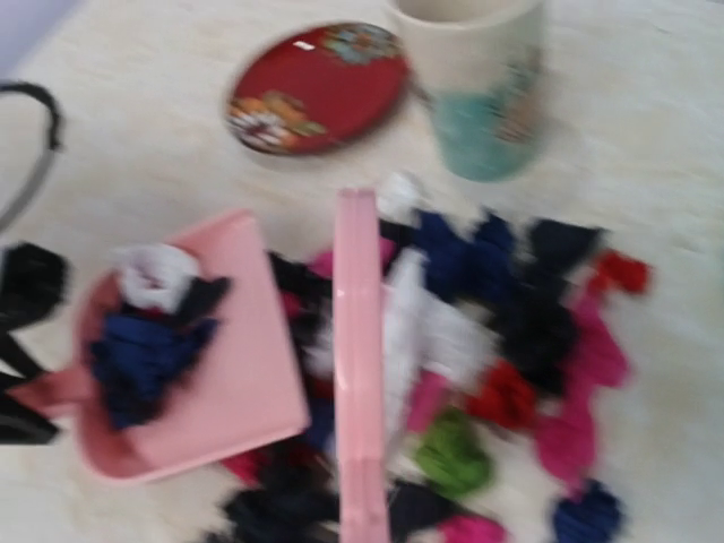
Question: Where along the depth axis is pixel (97, 253), counting from the camera? Use millimetres.
Answer: 458 mm

Question: If you stretched a string from pixel (635, 390) straight to pixel (97, 253), how long would it be? Use millimetres.
Answer: 411 mm

Question: How far into the scene is pixel (635, 390), counting from the camera? Use millimetres.
Answer: 294 mm

